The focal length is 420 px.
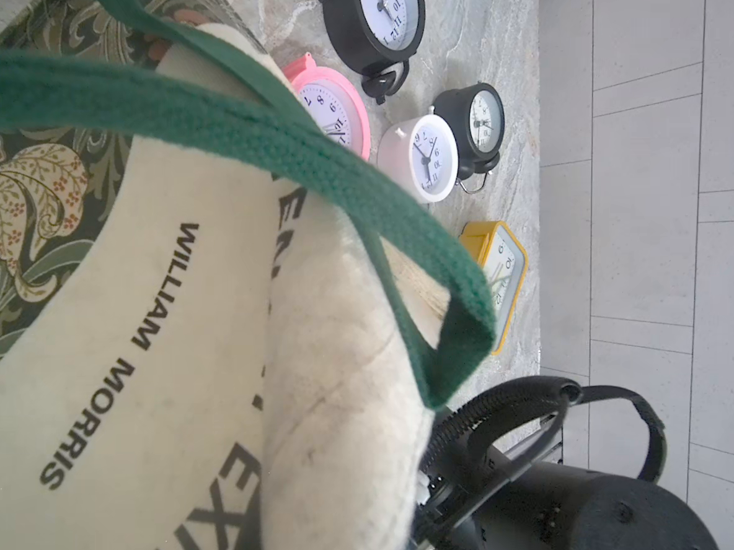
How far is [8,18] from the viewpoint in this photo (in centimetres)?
21.4

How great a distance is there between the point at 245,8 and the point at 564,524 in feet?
1.250

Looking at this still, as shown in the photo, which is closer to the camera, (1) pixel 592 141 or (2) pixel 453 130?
(2) pixel 453 130

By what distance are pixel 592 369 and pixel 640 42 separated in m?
0.453

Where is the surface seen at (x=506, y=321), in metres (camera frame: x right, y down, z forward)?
(0.187, 0.061, 0.644)

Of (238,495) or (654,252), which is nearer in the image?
(238,495)

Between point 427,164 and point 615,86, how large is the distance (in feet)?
1.221

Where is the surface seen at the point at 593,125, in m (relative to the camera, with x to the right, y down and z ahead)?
(0.327, -0.212, 0.705)

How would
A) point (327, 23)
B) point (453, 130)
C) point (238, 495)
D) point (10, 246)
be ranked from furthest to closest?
point (453, 130)
point (327, 23)
point (10, 246)
point (238, 495)

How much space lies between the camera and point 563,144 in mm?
733

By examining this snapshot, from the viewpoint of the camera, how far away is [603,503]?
17.3 centimetres

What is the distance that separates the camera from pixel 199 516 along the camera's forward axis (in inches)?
2.81

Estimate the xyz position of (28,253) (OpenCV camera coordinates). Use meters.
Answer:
(-0.129, -0.008, 0.135)

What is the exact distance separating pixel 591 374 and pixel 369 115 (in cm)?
55.7

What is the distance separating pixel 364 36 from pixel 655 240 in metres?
0.514

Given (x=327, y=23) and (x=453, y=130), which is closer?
(x=327, y=23)

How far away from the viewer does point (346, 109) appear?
1.326 ft

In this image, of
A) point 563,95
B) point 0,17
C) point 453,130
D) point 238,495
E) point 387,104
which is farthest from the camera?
point 563,95

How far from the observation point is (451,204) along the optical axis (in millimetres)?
567

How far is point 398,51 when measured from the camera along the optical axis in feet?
1.401

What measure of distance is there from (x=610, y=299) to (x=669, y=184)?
0.169 m

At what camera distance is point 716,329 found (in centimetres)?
65.3

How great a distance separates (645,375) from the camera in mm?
713
